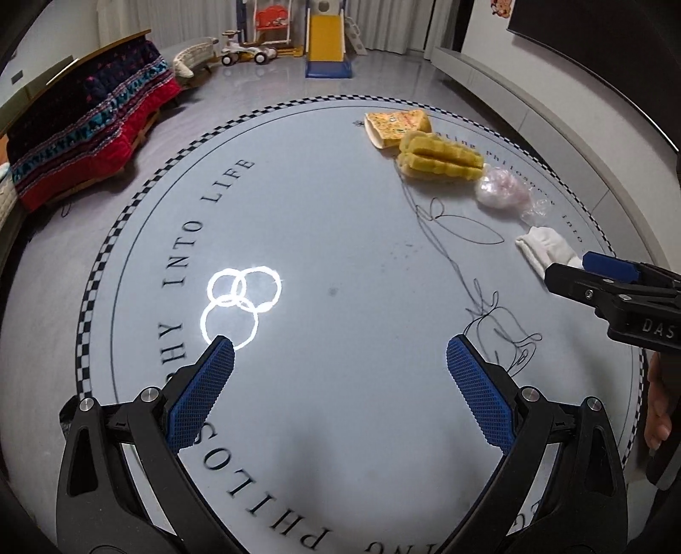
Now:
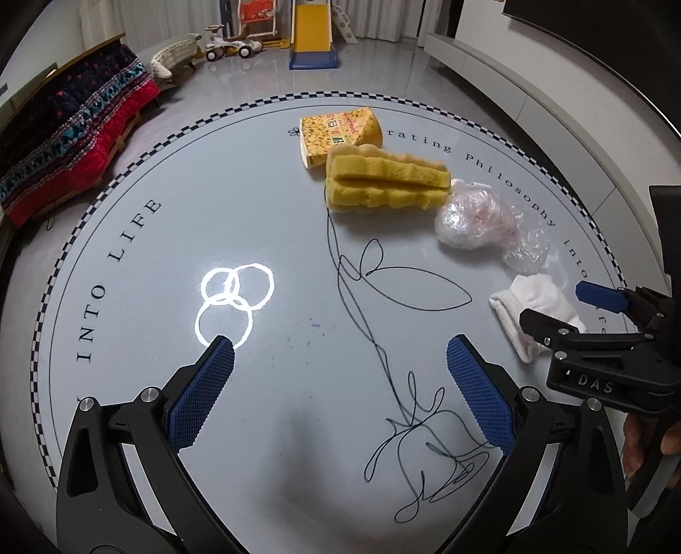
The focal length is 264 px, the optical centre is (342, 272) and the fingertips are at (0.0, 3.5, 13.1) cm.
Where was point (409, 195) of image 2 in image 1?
[459, 168]
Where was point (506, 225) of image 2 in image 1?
[521, 192]
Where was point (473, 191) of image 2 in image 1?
[498, 170]
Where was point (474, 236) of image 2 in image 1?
[502, 198]
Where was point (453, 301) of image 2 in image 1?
[492, 240]
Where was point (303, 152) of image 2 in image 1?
[374, 137]
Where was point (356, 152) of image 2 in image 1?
[426, 136]
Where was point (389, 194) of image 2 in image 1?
[447, 166]
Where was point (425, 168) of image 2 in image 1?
[467, 152]
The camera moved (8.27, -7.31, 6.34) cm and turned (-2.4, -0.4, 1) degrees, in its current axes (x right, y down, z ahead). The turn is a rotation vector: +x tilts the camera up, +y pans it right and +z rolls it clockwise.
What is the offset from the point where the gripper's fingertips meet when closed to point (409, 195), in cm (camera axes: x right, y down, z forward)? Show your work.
Match in image 1: (459, 168)
Lens distortion: too large to triangulate
Depth by eye ≈ 19.8 cm
Right of the camera ≈ 5.3 cm
Down from the camera ≈ -6.0 cm
Offset = (right, down, depth) - fingertips = (5.3, -6.0, 19.8) - (0.0, 3.5, 13.1) = (5.3, -9.5, 6.7) cm
Between the fingers? no
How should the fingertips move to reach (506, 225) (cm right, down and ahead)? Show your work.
Match in image 1: (521, 192)
Lens distortion: too large to triangulate
Depth by eye ≈ 19.1 cm
Right of the camera ≈ 14.0 cm
Down from the camera ≈ -4.0 cm
Offset = (right, down, depth) - fingertips = (14.0, -4.0, 19.1) - (0.0, 3.5, 13.1) = (14.0, -7.5, 6.0) cm
Between the fingers? no
